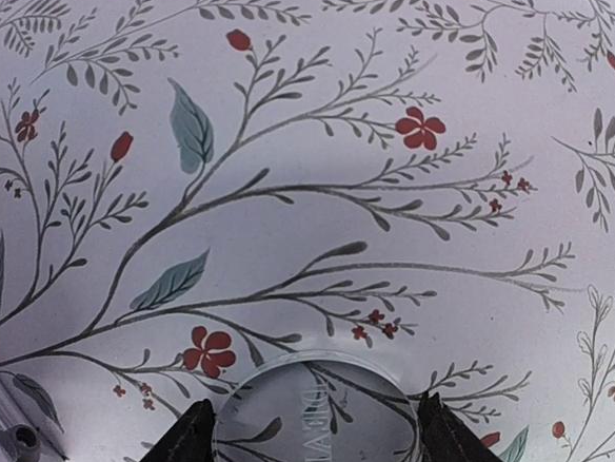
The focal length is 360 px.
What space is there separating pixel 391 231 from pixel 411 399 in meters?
0.050

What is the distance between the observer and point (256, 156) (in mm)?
101

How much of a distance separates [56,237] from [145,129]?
47 millimetres

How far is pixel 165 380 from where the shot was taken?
96 mm

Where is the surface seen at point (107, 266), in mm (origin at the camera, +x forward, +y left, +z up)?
(98, 61, -11)

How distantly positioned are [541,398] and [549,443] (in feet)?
0.070

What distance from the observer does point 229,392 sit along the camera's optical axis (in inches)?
3.79

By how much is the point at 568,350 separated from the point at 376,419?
0.232 ft

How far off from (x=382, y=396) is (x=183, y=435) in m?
0.055

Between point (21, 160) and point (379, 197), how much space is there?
0.413 feet

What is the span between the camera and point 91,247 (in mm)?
99

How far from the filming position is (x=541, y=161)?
0.330ft

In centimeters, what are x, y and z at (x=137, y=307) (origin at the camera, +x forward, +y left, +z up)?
(9.7, 5.1, -2.3)

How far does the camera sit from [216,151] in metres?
0.101

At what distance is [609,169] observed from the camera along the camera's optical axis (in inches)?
3.96

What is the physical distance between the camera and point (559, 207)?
100 millimetres

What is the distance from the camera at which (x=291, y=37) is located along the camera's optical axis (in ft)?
0.340

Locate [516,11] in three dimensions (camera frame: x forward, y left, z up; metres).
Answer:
(0.106, -0.081, 0.086)
